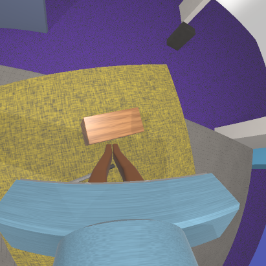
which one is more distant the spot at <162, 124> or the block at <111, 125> My answer is the spot at <162, 124>.
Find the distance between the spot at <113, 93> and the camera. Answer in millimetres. 323 mm or so.
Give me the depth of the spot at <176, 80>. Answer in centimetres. Close to 146.7 cm.
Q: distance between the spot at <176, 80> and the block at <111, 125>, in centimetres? About 141.1 cm.
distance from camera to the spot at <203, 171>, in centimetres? 40.4 cm from the camera.
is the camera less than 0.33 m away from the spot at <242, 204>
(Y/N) N.
